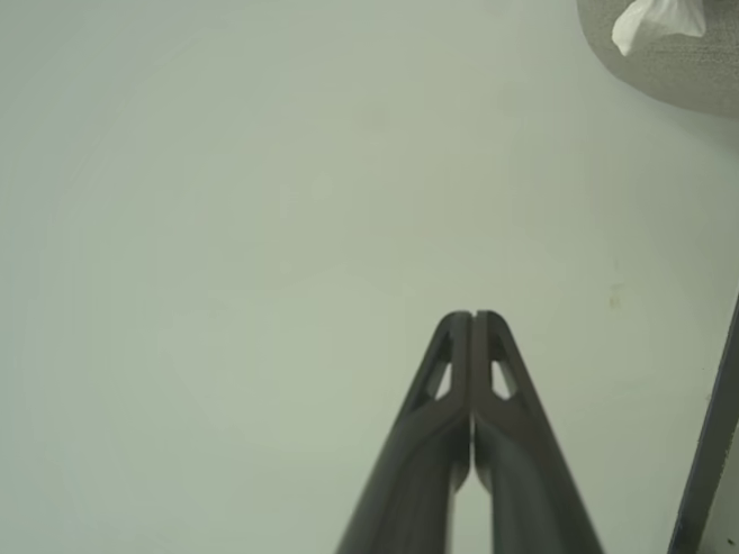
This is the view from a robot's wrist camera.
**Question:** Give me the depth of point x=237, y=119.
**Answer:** 53.1 cm.

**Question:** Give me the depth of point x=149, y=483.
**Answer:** 70.5 cm.

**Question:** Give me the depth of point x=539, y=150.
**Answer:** 51.7 cm.

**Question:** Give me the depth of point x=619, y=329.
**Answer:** 61.0 cm.

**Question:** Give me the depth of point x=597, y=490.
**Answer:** 73.7 cm.

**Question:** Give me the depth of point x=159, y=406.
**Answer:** 65.9 cm.

